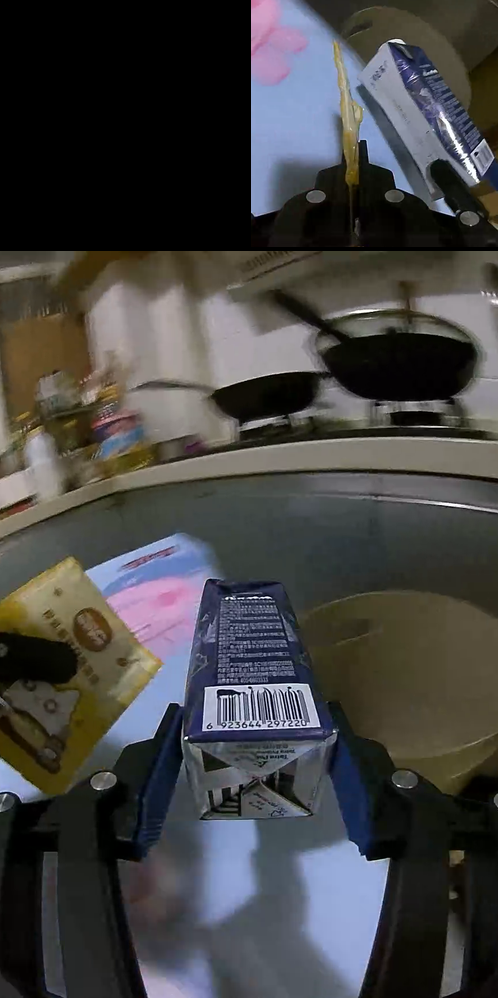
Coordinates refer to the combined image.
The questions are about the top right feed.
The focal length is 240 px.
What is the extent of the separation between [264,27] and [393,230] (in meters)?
0.22

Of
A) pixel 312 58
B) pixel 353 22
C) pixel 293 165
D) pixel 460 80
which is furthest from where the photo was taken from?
pixel 460 80

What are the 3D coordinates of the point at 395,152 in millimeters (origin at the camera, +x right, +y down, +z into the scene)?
(19, 27, 227)

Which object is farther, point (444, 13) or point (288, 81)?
point (444, 13)

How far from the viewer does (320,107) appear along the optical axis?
8.31 inches

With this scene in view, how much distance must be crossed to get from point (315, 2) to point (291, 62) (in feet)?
1.22

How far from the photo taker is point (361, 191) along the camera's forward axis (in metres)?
0.09

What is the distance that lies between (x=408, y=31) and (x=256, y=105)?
304 millimetres

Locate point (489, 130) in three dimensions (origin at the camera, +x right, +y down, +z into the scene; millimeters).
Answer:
(262, 23, 513)

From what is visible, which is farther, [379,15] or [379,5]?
[379,5]

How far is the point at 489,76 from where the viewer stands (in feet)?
1.81

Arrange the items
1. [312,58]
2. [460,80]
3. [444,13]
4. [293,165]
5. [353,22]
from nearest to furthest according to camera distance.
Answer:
[293,165]
[312,58]
[353,22]
[460,80]
[444,13]

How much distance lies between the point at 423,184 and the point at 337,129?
0.322 ft

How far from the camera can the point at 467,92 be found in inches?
13.98

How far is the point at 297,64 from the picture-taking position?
214mm

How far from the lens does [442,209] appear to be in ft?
0.75

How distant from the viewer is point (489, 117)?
52.3 centimetres

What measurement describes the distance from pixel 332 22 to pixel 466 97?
14.61 inches

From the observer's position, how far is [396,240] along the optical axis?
7.4 cm

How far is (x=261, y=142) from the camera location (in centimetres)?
17.7

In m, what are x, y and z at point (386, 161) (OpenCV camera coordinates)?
(0.011, 0.035, 0.221)

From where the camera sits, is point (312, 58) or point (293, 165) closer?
point (293, 165)

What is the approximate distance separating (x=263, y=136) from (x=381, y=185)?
12.5 centimetres
